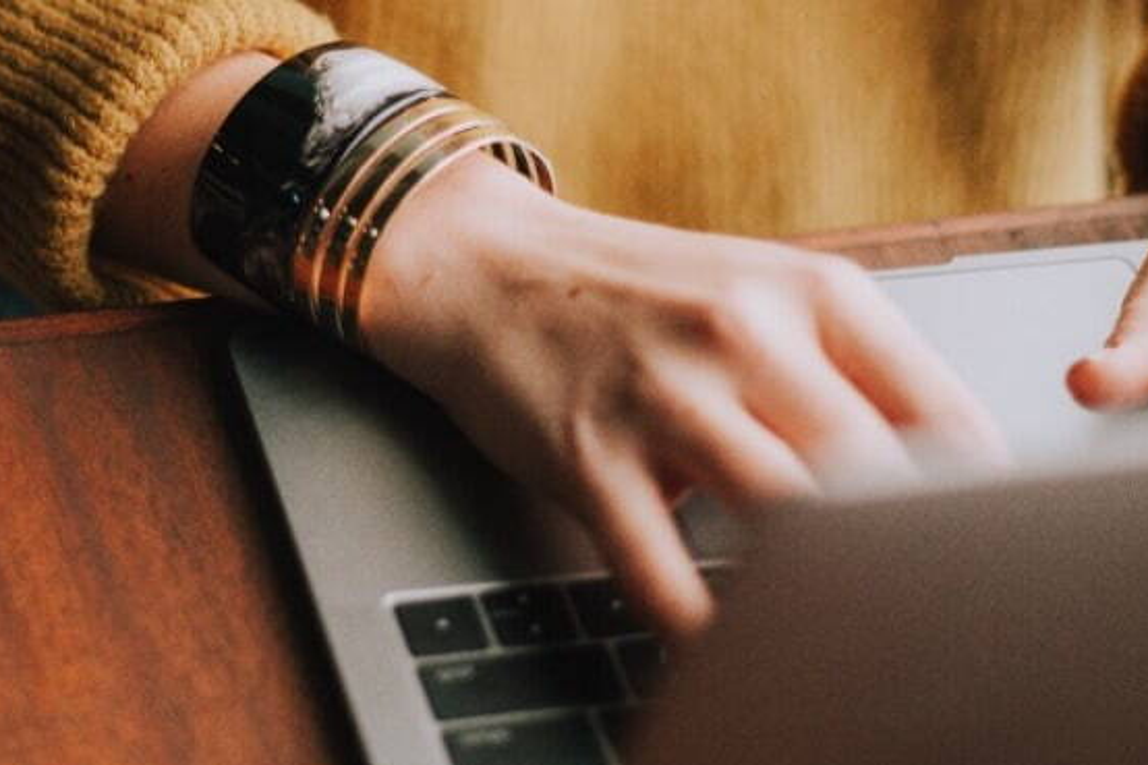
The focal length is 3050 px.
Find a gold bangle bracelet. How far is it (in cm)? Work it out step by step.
Pixel: (380, 200)
Endpoints: (282, 301), (479, 110)
Size in the image = √((479 - 282)² + (301 - 110)²) = 274 px
Actual size ≈ 5.4 cm
Depth = focal length · actual size / size in the image = 3050 · 5.4 / 274 = 60.1 cm
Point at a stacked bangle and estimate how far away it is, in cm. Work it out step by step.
Pixel: (330, 175)
Endpoints: (212, 260), (450, 96)
Size in the image = √((450 - 212)² + (260 - 96)²) = 289 px
Actual size ≈ 5.8 cm
Depth = focal length · actual size / size in the image = 3050 · 5.8 / 289 = 61.2 cm
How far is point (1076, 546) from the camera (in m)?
0.416
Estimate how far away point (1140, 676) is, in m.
0.443
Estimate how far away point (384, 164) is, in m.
0.602
